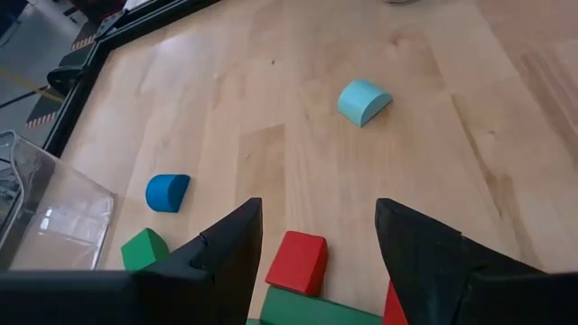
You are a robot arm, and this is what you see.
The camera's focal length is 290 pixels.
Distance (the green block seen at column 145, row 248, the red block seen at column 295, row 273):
5 in
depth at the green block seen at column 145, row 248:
9 in
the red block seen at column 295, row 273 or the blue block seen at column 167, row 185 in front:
The red block
